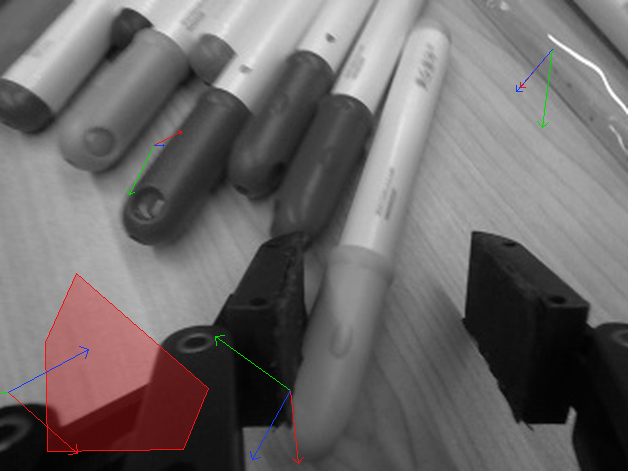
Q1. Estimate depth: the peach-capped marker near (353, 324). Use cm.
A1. 10

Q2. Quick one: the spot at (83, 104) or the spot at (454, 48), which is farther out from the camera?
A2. spot at (454, 48)

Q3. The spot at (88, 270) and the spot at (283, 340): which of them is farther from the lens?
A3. spot at (88, 270)

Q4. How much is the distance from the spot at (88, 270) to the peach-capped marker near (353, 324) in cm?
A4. 7

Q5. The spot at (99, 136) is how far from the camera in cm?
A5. 12

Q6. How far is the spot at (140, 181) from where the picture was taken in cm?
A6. 11

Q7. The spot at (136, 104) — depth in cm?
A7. 13

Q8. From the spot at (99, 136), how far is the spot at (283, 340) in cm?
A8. 9

